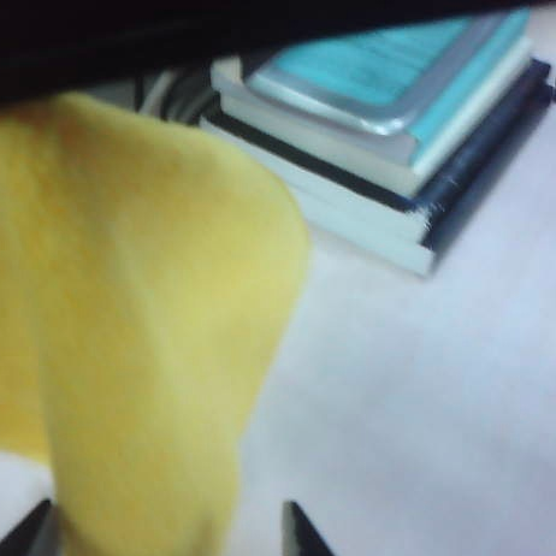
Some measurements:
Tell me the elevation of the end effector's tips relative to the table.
The tips are 22.0 cm up.

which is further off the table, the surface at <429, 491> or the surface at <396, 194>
The surface at <396, 194> is higher.

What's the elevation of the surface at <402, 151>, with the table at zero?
It's 8.2 cm up.

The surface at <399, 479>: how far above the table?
It's 0.0 cm up.

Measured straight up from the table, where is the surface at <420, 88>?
It's 10.2 cm up.

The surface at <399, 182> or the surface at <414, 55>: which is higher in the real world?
The surface at <414, 55> is higher.

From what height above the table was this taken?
It's 31.8 cm up.

